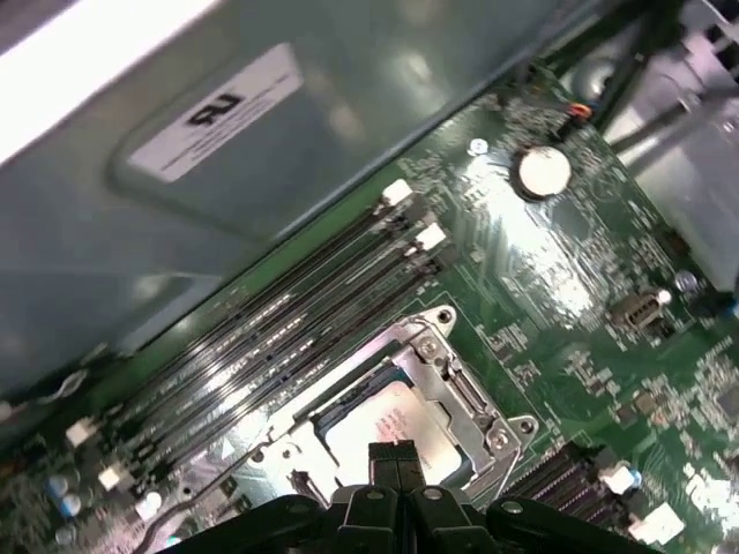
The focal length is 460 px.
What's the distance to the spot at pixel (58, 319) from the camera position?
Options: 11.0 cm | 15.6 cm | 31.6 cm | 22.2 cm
11.0 cm
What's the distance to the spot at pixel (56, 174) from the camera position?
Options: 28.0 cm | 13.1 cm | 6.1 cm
6.1 cm
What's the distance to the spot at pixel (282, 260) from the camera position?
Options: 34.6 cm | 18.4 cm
18.4 cm
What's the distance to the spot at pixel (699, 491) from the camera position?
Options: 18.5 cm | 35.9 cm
18.5 cm
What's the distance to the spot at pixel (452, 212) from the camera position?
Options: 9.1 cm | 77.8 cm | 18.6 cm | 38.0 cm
18.6 cm
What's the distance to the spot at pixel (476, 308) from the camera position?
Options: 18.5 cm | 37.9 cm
18.5 cm
